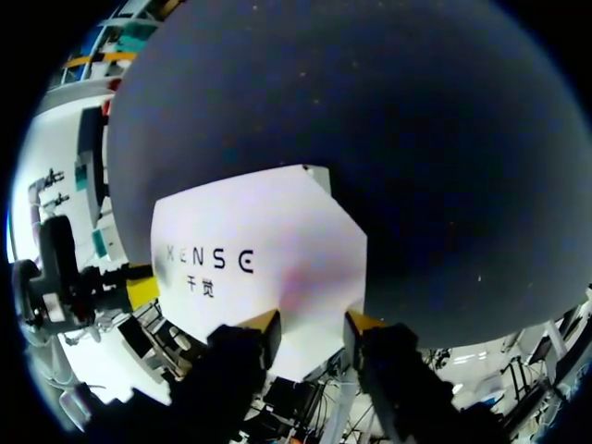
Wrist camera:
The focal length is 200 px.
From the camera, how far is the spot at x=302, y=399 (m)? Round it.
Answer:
1.03m
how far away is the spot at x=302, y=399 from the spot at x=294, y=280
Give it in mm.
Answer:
1468mm
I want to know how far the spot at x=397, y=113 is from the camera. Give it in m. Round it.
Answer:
0.11m
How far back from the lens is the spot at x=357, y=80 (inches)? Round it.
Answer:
4in
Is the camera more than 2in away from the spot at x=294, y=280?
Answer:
Yes
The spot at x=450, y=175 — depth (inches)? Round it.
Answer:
4in
